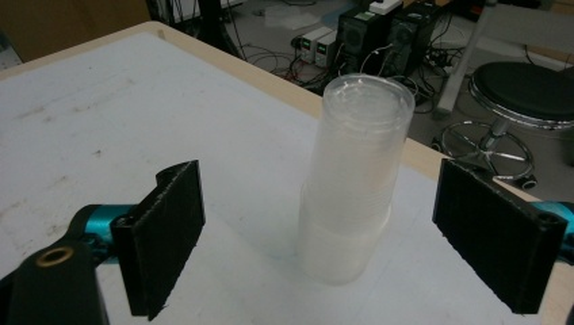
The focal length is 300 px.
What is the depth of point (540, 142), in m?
1.387
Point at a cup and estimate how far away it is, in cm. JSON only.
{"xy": [347, 187], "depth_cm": 18.4}
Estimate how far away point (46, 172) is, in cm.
36.6
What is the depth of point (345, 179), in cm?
18.1
